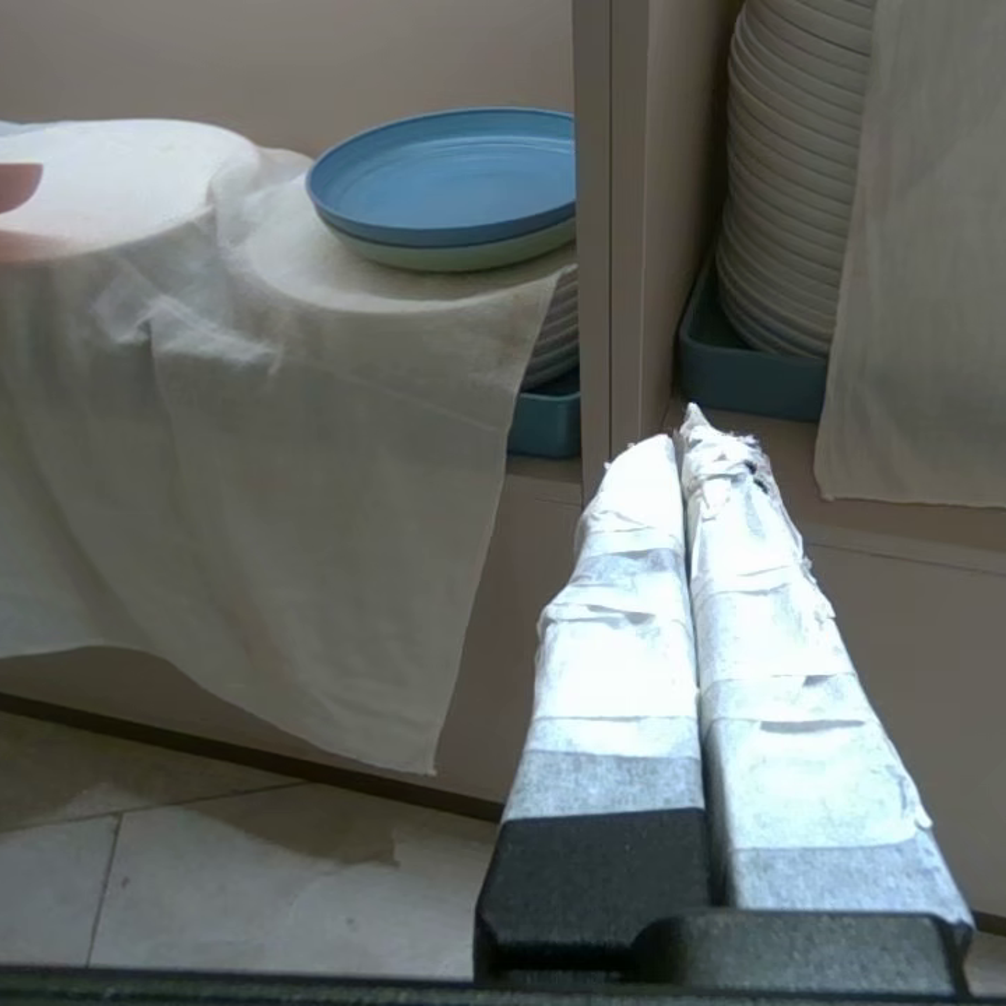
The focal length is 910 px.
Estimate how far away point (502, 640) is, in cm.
59.4
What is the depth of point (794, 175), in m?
0.460
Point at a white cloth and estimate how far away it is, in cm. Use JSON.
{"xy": [108, 424], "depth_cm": 53.3}
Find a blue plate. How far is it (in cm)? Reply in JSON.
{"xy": [450, 179], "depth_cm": 57.8}
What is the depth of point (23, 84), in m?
0.769
